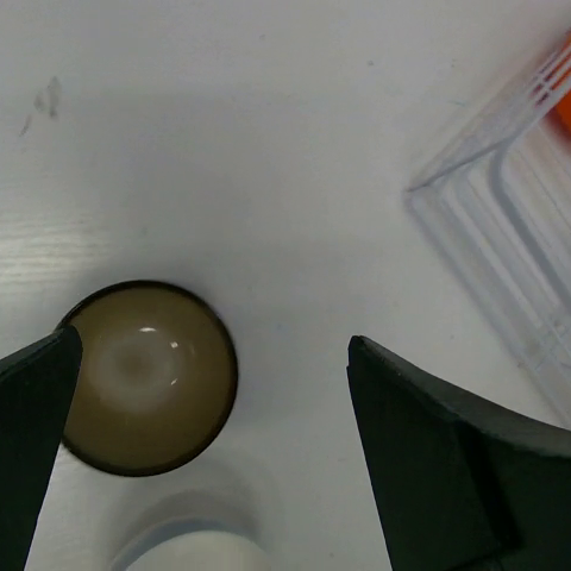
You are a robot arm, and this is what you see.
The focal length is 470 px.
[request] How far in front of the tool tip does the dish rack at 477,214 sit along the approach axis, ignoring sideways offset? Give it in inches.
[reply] 9.0 inches along the approach axis.
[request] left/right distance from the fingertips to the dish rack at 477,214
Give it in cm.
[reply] Roughly 21.8 centimetres to the right for the dish rack at 477,214.
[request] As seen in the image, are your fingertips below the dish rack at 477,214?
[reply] Yes.
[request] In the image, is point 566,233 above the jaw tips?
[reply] Yes.
